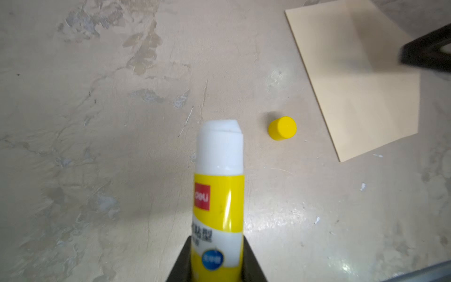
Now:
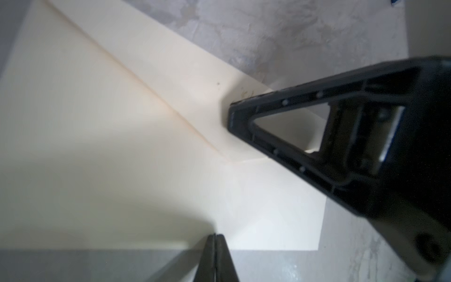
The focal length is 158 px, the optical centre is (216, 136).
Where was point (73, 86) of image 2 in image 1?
[297, 11]
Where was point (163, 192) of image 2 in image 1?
[318, 49]
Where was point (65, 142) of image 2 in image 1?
[294, 25]
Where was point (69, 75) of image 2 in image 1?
[296, 8]
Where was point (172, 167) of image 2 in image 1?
[322, 42]
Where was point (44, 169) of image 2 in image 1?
[289, 31]
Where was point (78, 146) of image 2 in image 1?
[297, 27]
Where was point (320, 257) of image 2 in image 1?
[400, 122]
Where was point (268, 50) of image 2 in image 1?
[366, 9]
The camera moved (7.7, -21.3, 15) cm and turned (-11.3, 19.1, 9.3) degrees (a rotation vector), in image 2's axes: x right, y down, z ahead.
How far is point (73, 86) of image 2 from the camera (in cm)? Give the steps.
Match in image 1: (297, 11)
Lens distortion: small, but non-square pixels can throw off triangulation
Depth by eye ≈ 7.2 cm
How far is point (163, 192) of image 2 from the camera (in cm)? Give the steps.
Match in image 1: (318, 49)
Lens distortion: small, but non-square pixels can throw off triangulation
Depth by eye ≈ 8.8 cm
